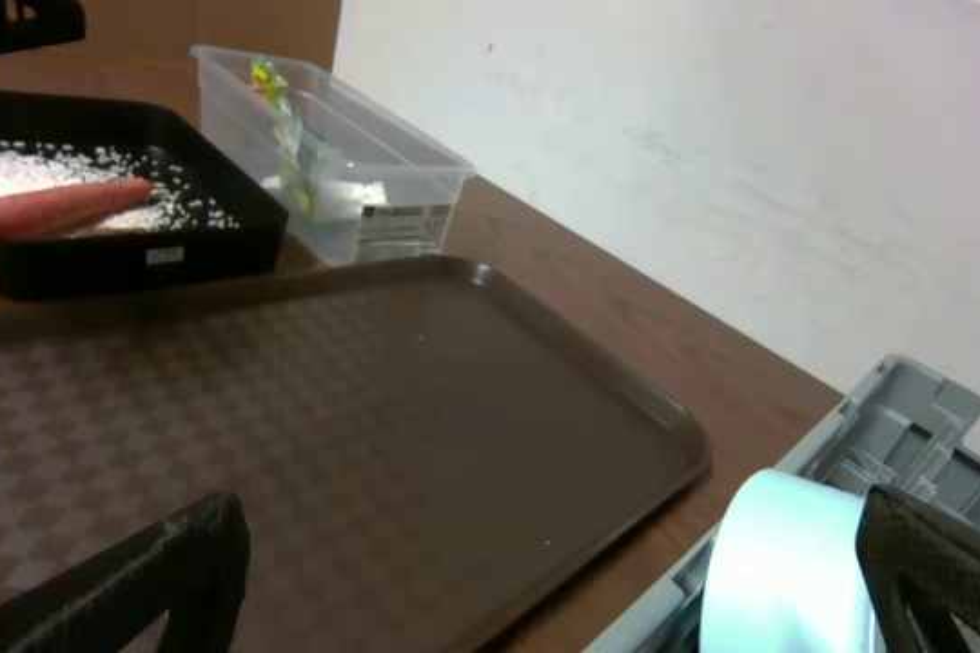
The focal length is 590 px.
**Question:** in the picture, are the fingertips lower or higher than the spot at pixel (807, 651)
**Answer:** In the picture, the fingertips appear higher than the spot at pixel (807, 651).

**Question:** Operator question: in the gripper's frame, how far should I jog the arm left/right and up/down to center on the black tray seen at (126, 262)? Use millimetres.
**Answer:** To center the black tray seen at (126, 262) on the tool axis, the gripper moves 281 millimetres to the left and 49 millimetres down.

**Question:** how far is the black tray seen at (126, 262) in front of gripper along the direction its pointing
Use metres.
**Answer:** 0.284 metres forward.

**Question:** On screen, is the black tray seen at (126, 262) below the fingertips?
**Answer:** No.

